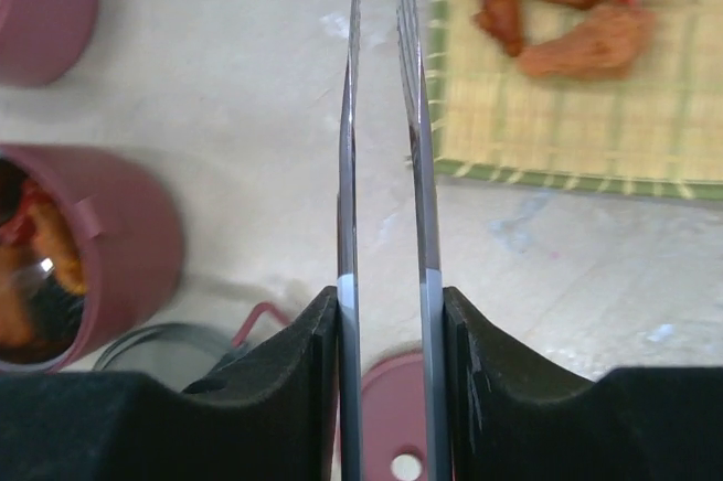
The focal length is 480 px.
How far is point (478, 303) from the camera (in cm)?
32.2
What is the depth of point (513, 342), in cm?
10.1
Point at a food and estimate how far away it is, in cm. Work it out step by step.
Pixel: (498, 20)
Opposite edges: (481, 8), (518, 2)
Size in pixels = √((518 − 481)² + (8 − 2)²) = 37 px
Actual size ≈ 2.1 cm
Distance from the camera = focal length × actual size ÷ size in pixels = 480 × 2.1 ÷ 37 = 27.2 cm
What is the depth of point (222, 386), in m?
0.075
